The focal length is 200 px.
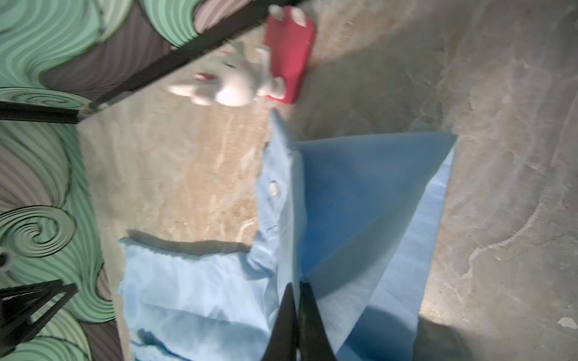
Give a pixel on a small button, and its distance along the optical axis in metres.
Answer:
[274, 189], 0.215 metres

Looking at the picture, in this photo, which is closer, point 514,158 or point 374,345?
point 514,158

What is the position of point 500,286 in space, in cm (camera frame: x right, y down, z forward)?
(14.8, 7.4, 14.7)

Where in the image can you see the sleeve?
[360, 203]

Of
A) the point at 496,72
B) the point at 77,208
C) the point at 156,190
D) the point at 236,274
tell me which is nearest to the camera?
the point at 496,72

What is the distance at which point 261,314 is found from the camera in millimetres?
257

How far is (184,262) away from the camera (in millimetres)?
313

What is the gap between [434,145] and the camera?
150 mm

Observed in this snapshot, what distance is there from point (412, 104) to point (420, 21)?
0.055 metres

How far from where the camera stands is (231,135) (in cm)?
25.4

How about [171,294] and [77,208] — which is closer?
[171,294]

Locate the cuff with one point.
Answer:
(278, 149)

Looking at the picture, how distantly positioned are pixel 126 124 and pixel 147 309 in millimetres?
346

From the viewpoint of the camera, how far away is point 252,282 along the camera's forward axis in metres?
0.245

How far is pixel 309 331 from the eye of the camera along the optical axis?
0.066 m

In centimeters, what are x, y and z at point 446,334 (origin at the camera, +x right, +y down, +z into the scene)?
(12.4, 12.1, 16.8)

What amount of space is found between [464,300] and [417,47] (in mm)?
186

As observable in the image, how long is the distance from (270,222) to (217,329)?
0.653 feet

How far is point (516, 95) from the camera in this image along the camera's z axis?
0.130m

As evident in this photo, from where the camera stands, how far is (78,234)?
1.743 feet
